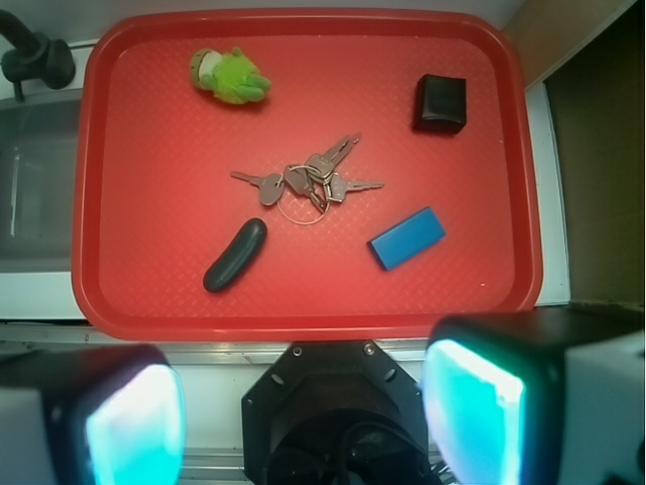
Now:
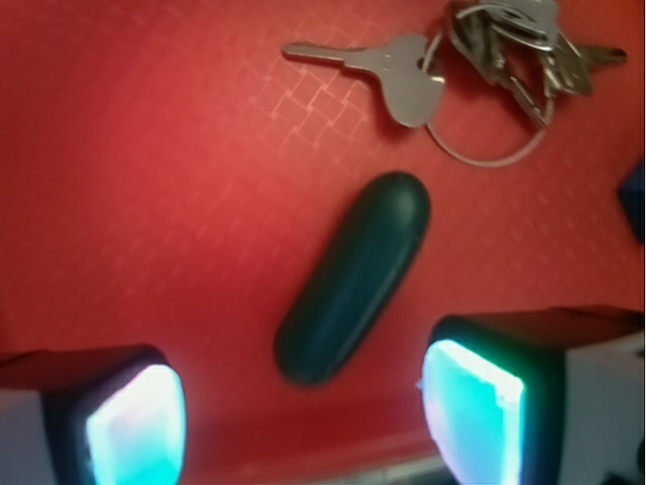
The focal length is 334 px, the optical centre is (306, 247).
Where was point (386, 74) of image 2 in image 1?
[262, 186]
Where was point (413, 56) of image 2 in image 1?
[274, 181]
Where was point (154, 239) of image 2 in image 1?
[169, 232]
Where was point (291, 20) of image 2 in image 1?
[235, 164]
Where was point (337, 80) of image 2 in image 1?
[248, 186]
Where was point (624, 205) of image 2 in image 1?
[367, 248]
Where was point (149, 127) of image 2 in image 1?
[178, 192]
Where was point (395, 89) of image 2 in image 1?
[264, 191]
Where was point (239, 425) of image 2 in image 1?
[183, 316]
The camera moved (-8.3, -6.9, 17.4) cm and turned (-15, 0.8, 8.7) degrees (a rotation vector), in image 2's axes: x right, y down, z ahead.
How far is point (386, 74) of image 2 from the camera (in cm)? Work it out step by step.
Match in image 1: (262, 186)
Lens distortion: small
Corrected for the turn = (262, 186) rotated by (15, -0.8, -8.7) degrees = (237, 98)
Shift in x = 237 − 386 = -149 px
Pixels from centre = 237 − 306 = -69 px
Depth = (focal length × move right − pixels from centre × move ahead) / shift = (334 × (-8.3) − (-69) × 17.4) / (-149) = (-2772.2 − (-1200.6)) / (-149) = -1571.6 / (-149) = 10.5 cm
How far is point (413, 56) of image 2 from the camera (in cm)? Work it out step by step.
Match in image 1: (274, 181)
Lens distortion: too large to triangulate
Depth by eye ≈ 10.4 cm
